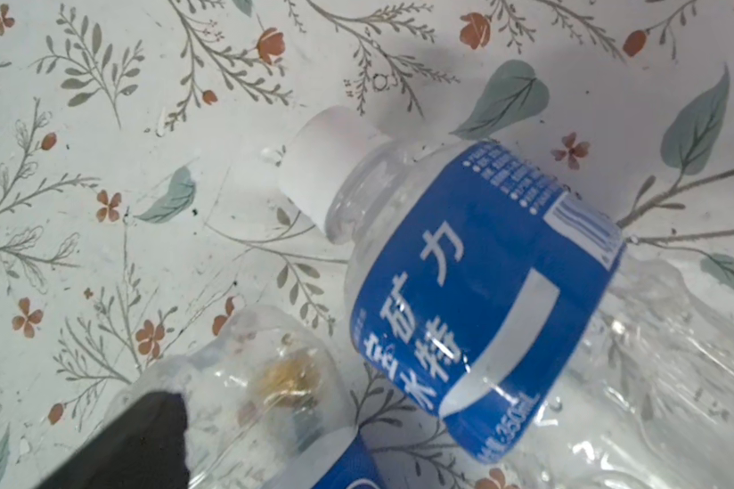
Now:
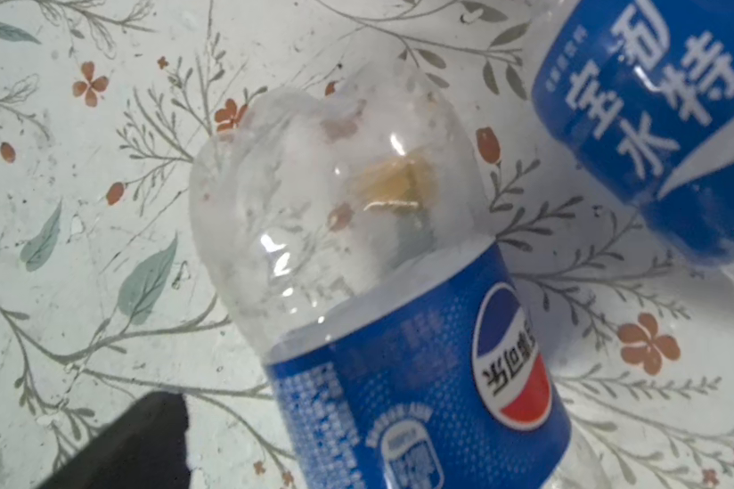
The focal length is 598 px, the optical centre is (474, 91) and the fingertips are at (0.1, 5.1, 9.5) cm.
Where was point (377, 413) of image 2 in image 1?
out of view
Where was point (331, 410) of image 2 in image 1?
out of view
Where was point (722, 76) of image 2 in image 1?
[449, 348]
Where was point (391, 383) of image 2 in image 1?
out of view
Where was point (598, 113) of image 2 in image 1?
[386, 366]
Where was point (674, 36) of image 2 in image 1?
[418, 320]
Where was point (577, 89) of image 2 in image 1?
[370, 349]
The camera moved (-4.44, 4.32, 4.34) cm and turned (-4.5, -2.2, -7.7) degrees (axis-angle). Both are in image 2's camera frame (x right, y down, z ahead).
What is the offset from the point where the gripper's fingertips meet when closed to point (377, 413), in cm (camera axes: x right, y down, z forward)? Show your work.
In image 1: out of view, so can't triangulate
Depth by eye ≈ 11.2 cm
Right of the camera ≈ -1.8 cm
Down from the camera ≈ 5.6 cm
From the fingertips = (right, down, depth) - fingertips = (-1.8, 5.6, 11.2) - (0.1, 5.1, 9.5) = (-1.9, 0.5, 1.7) cm
Between the fingers? maybe
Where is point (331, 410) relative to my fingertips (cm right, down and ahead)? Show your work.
In image 1: out of view, so can't triangulate
Depth by eye ≈ 11.4 cm
Right of the camera ≈ -2.7 cm
Down from the camera ≈ 5.7 cm
From the fingertips = (right, down, depth) - fingertips = (-2.7, 5.7, 11.4) - (0.1, 5.1, 9.5) = (-2.8, 0.6, 1.9) cm
Between the fingers? maybe
